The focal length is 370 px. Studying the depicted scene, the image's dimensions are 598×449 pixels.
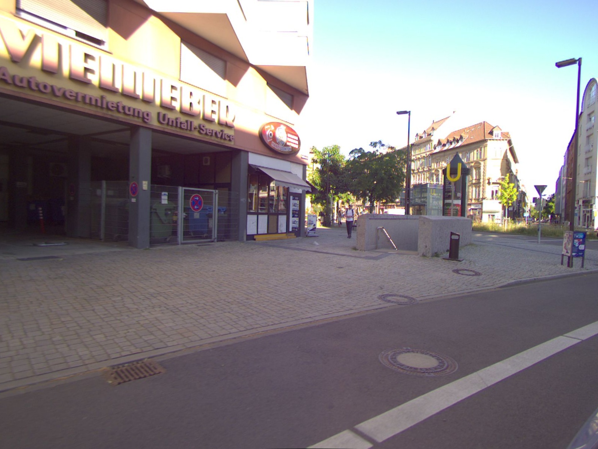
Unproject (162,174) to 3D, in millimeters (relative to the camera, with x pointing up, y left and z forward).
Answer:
(2285, 6407, 17720)

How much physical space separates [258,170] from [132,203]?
5470 mm

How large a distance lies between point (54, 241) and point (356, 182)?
22010mm

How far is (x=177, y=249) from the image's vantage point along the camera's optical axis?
11131 mm

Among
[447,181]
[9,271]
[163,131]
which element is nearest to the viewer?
[9,271]

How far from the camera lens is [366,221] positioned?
1383 cm

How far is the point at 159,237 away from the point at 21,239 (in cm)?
391

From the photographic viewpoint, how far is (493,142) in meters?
65.8

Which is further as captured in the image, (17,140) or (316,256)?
(17,140)

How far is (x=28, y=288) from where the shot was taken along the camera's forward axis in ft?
20.0

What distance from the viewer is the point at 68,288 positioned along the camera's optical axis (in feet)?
20.5

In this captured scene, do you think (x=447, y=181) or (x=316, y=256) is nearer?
(x=316, y=256)

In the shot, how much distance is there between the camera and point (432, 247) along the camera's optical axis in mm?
12614

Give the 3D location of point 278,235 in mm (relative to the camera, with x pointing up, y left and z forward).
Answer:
(-467, 923, 16966)

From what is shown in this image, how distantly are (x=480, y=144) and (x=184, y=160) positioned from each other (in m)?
66.1

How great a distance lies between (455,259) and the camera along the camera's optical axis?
11.8 m

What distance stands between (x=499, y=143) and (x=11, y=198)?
70496mm

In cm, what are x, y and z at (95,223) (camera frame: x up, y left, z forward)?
(2, 738, 1375)

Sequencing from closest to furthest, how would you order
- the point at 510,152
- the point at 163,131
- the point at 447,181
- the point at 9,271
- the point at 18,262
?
the point at 9,271 → the point at 18,262 → the point at 163,131 → the point at 447,181 → the point at 510,152

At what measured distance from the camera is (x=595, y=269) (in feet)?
40.2

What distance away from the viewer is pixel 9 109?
1033 centimetres

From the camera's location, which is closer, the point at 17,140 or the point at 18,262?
the point at 18,262

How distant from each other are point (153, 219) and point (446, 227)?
10.7 meters
